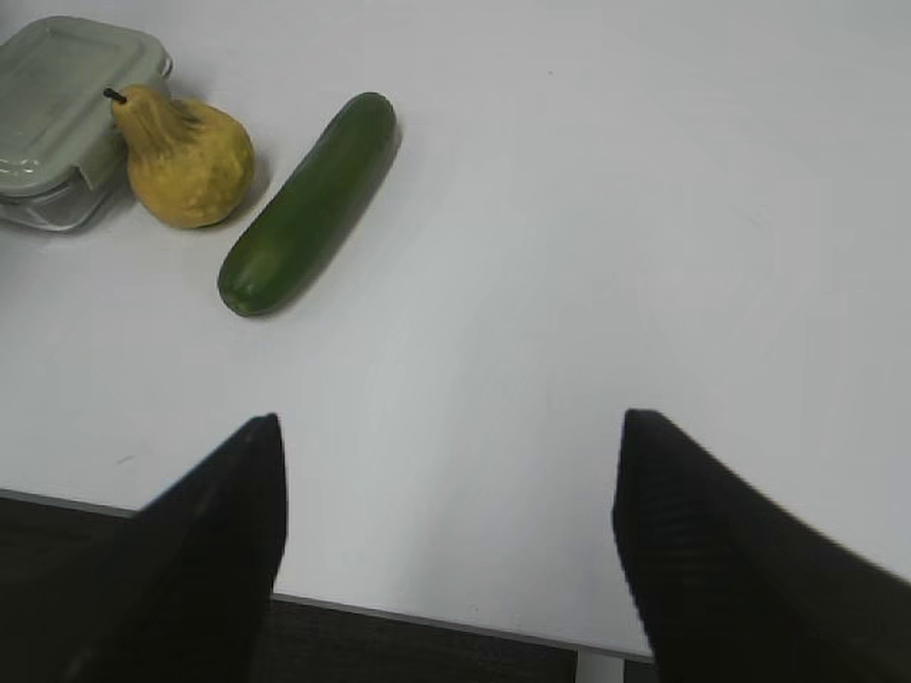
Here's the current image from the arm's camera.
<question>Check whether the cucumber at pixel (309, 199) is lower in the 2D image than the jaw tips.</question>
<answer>No.</answer>
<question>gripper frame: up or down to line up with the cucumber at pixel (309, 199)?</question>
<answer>Move the gripper down.</answer>
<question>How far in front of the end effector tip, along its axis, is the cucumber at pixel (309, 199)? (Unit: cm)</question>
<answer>Roughly 29.1 cm.</answer>
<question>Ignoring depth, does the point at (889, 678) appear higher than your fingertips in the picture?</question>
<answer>No.</answer>
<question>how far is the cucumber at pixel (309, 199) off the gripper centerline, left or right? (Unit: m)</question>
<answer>About 0.076 m left, I think.</answer>
